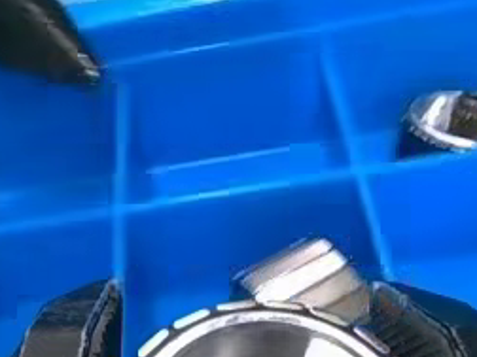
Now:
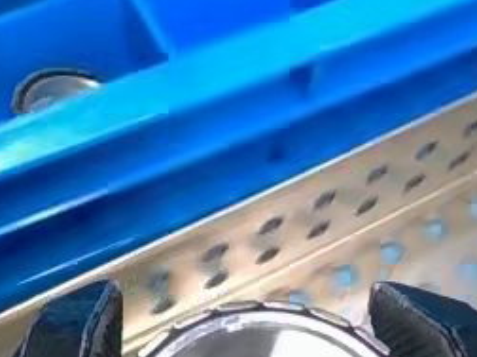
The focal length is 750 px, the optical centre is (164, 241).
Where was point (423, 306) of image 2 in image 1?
on the gripper
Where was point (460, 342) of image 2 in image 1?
on the gripper
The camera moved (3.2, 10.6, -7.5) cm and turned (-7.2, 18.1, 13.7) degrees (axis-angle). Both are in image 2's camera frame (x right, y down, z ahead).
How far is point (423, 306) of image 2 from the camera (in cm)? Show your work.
Match in image 1: it moves with the camera, so can't triangulate
Depth: about 8.8 cm
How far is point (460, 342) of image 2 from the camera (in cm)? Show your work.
Match in image 1: it moves with the camera, so can't triangulate
Depth: about 7.9 cm
